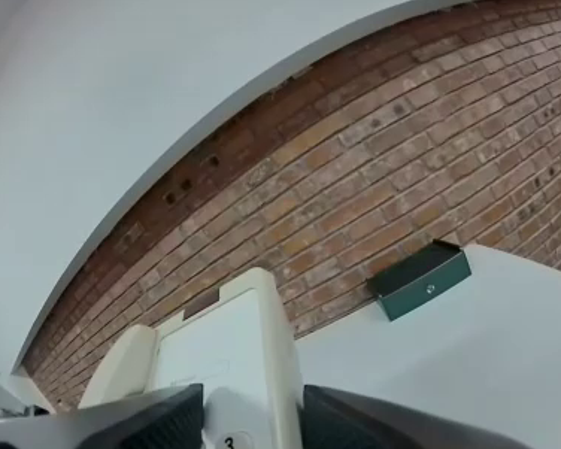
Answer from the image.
From where the camera stands, is the surface at (148, 129) or the surface at (376, 225) closer?
Answer:
The surface at (148, 129)
depth of the surface at (375, 121)
Answer:
0.643 m
Estimate the distance between the camera and the dark green box at (422, 279).
Answer:
0.503 m
Estimate depth: the cream telephone at (236, 345).
Answer:
0.102 m
i need the depth for the surface at (197, 443)
Answer:
0.067 m
